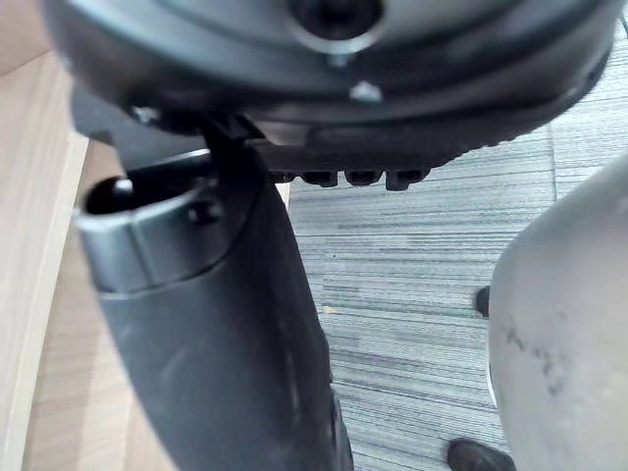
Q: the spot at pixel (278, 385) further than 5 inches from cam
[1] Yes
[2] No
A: 2
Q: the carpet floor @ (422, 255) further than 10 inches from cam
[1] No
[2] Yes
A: 2
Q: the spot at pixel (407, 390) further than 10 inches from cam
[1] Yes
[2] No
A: 1
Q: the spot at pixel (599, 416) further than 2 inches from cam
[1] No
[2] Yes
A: 2
